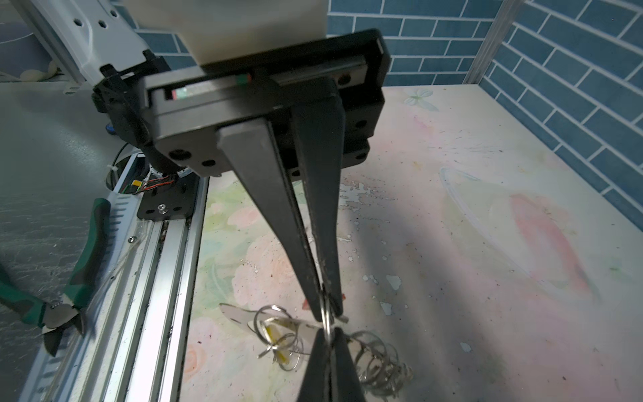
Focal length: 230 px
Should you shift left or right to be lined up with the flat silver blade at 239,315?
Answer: left
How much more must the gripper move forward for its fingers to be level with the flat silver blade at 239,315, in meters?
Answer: about 0.123 meters
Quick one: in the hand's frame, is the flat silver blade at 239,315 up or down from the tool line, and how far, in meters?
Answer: down: 0.133 meters
